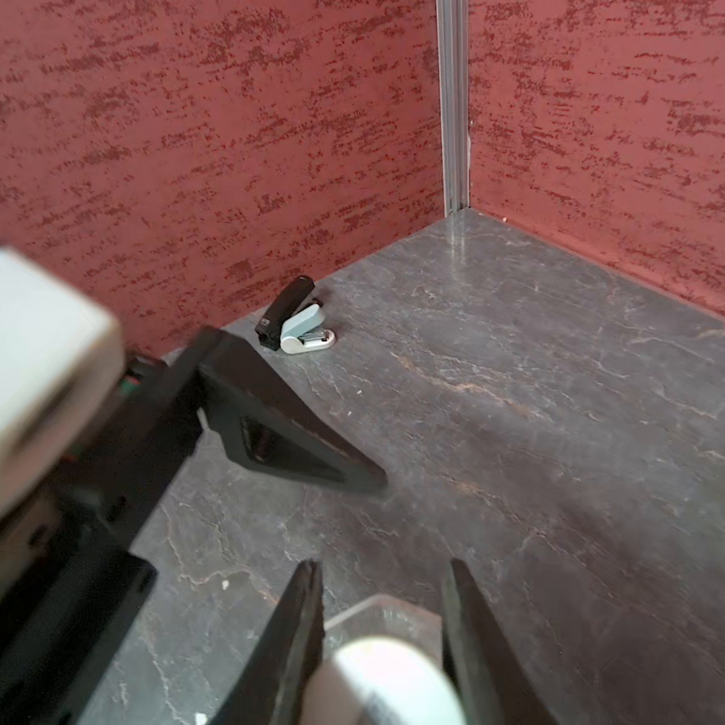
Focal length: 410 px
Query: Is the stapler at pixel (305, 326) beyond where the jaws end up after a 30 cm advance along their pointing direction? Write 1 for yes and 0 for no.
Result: 1
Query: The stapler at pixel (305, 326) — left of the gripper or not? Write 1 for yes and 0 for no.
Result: 1
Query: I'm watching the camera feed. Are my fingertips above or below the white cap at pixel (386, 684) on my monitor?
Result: above
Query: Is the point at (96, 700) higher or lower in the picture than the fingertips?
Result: lower
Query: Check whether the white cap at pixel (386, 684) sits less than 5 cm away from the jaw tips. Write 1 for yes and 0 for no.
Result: 1
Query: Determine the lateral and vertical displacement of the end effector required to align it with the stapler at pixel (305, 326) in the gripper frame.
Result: 9.6 cm left, 10.4 cm down
